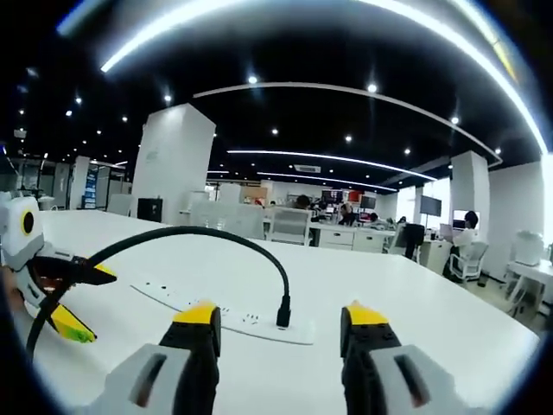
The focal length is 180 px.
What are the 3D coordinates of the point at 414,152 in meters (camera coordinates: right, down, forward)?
(3.331, -1.639, 3.384)

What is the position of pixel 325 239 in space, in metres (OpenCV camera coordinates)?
(0.528, 0.244, 2.053)

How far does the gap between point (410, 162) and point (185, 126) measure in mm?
5321

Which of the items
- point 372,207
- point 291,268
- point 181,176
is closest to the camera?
point 291,268

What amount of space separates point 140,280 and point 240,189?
2060mm

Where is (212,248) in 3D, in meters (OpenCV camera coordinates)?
(-0.222, 0.098, 0.568)

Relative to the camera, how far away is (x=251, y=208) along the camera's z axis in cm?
109.2

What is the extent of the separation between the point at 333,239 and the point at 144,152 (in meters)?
3.216

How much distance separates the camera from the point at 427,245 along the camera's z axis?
184.5 cm

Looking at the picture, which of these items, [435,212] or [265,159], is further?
[265,159]

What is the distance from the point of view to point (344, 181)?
459.8 centimetres

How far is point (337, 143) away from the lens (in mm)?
4055

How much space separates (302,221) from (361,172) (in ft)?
11.202

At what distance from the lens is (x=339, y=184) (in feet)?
15.424

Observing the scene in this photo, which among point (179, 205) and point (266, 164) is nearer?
point (179, 205)

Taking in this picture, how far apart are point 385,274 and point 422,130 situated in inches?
148.10

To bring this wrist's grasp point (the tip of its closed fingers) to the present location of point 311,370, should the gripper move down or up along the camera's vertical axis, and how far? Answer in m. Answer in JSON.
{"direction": "down", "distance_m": 0.094}

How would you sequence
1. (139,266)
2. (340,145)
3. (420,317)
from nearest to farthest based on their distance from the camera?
(420,317)
(139,266)
(340,145)

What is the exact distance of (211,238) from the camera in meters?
0.727

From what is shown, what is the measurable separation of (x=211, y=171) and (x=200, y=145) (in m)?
2.016

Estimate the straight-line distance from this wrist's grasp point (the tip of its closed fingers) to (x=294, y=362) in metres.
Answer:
0.093

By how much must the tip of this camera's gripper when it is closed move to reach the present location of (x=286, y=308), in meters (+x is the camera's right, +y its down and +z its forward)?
(-0.003, 0.053, 0.074)

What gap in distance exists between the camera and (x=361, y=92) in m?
1.818

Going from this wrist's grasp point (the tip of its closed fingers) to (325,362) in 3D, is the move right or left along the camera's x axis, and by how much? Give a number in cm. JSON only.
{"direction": "right", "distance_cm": 3.7}

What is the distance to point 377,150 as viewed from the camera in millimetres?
3864

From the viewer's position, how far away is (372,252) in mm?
1968

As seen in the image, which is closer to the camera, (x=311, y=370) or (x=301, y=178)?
(x=311, y=370)
